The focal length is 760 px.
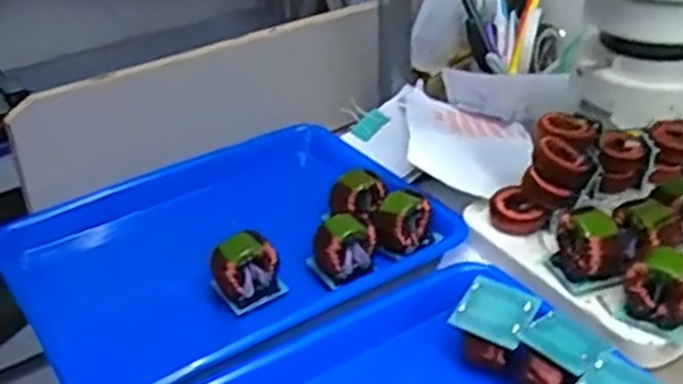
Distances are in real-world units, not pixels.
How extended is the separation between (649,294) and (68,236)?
47.3cm

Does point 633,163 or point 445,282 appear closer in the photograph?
point 445,282

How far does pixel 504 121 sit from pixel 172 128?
0.33 m

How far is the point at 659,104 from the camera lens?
1.587 ft

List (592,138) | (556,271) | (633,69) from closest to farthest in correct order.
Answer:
(633,69), (556,271), (592,138)

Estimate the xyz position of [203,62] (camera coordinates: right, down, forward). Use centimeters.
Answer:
(-12.6, -11.8, 68.9)

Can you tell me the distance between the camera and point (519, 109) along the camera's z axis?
75.9 centimetres

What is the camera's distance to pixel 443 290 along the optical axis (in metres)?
0.57

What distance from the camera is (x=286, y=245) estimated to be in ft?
2.52

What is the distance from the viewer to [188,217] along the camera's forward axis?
0.72m

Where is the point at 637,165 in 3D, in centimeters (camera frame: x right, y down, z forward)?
(24.9, -2.2, 64.6)

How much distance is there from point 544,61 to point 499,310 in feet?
1.27

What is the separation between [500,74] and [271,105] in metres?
0.23

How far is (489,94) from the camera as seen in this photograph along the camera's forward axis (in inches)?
29.96

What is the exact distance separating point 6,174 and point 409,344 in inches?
39.01

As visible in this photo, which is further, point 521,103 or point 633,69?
point 521,103

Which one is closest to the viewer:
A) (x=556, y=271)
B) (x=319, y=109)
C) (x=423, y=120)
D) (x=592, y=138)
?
(x=556, y=271)

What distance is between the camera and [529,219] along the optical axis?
0.61 meters

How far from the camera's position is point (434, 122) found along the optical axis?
713mm

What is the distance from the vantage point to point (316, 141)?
0.78 m

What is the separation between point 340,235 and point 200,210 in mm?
194

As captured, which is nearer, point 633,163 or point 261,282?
point 261,282

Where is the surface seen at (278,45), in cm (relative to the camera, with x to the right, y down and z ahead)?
(-6.1, -14.2, 73.6)
